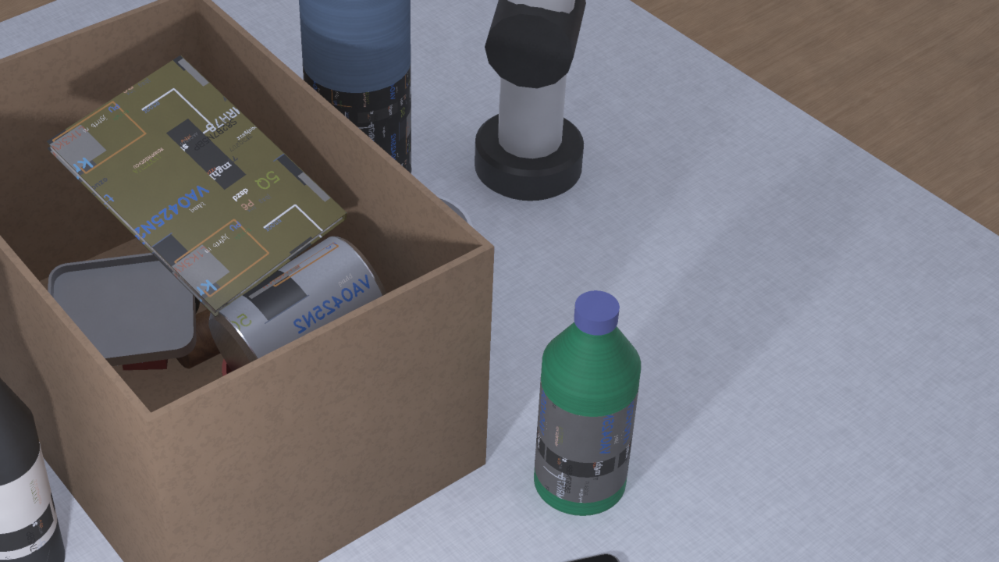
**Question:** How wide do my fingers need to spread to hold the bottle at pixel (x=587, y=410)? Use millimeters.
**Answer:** ~67 mm.

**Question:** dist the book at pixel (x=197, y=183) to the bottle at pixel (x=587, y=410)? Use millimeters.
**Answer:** ~322 mm.

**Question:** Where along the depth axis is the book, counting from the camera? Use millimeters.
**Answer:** ~1194 mm.

